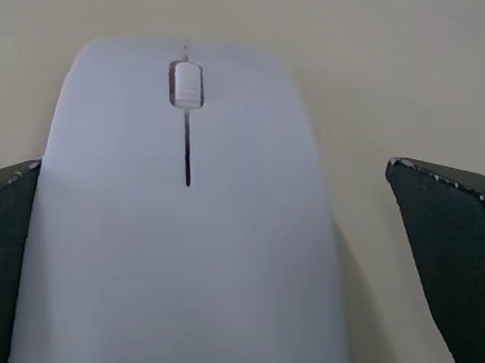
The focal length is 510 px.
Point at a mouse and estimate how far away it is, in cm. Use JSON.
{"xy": [180, 321], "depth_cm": 7.7}
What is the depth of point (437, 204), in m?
0.09
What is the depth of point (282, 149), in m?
0.10
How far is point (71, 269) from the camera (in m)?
0.08
